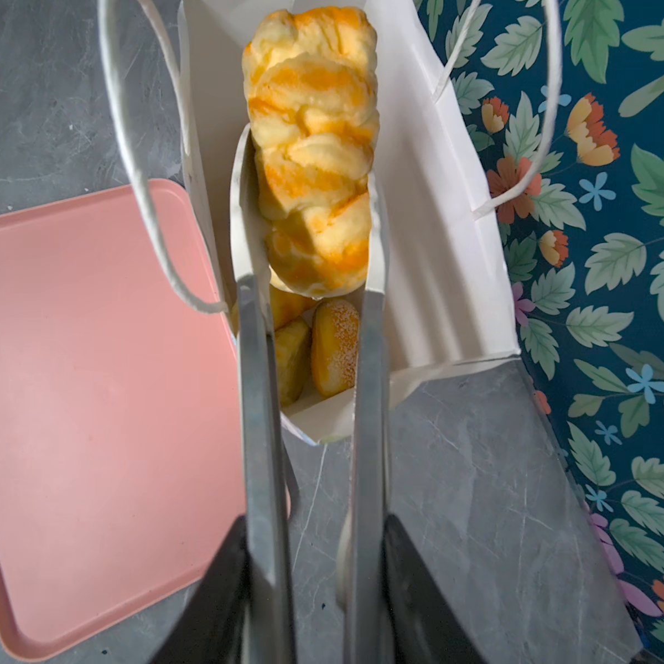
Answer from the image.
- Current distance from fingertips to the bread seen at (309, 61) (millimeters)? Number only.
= 148
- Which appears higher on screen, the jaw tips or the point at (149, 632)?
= the jaw tips
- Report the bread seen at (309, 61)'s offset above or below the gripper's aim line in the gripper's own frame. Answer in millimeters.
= up 106
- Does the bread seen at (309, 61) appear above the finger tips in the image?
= yes
